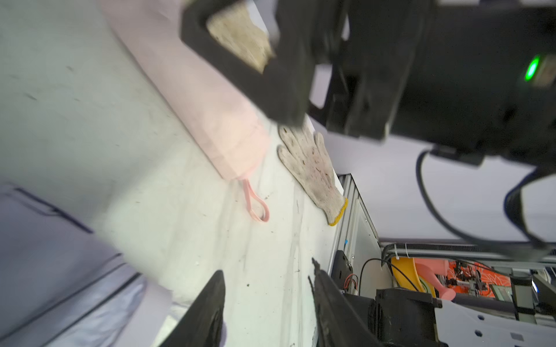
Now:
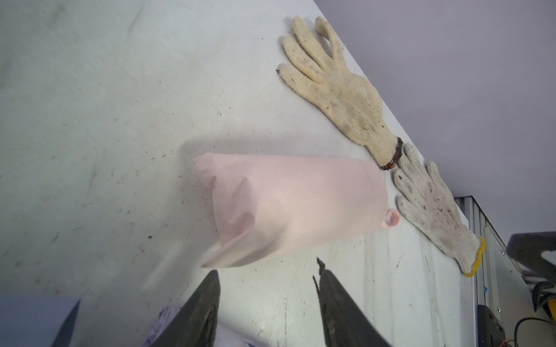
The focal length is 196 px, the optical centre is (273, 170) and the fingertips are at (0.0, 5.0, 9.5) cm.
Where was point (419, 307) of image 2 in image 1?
[280, 236]
